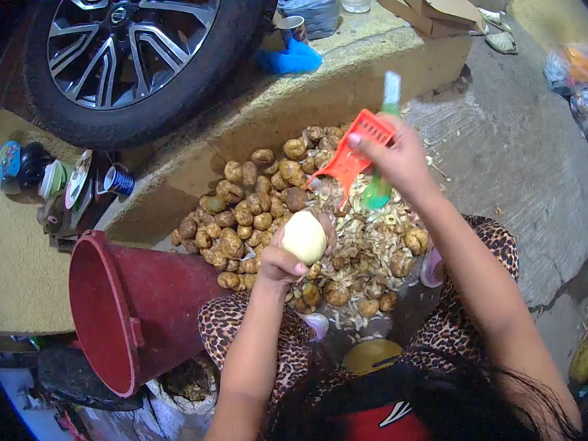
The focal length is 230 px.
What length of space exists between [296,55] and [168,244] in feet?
2.947

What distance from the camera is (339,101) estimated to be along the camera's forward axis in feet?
2.067

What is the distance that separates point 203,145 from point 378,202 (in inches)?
21.10

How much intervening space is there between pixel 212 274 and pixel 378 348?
60.1cm

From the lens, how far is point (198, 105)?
47.3cm

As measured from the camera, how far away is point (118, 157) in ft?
1.670

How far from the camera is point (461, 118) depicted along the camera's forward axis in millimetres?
623

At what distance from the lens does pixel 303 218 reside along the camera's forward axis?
0.258 meters

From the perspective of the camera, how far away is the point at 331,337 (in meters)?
0.711

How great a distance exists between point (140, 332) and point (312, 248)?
389 mm

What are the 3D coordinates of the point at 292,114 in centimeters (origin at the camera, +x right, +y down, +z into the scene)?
(-0.7, -31.5, 62.6)

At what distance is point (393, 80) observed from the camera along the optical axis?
0.232m

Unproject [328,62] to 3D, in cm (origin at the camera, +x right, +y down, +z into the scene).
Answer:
(8.5, -42.5, 49.7)

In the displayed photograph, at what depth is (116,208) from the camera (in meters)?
0.622

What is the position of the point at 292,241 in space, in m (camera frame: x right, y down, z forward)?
(-0.002, 0.025, 0.264)

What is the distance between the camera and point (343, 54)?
19.12 inches
